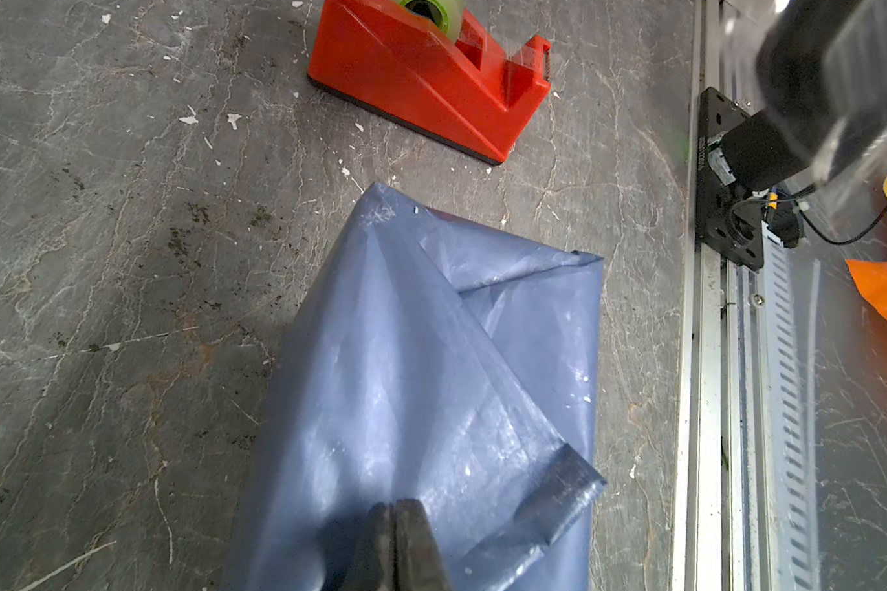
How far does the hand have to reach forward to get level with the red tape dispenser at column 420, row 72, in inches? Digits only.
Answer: 9.2
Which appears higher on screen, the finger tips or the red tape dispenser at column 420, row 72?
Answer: the red tape dispenser at column 420, row 72
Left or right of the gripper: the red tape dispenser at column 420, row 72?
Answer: right
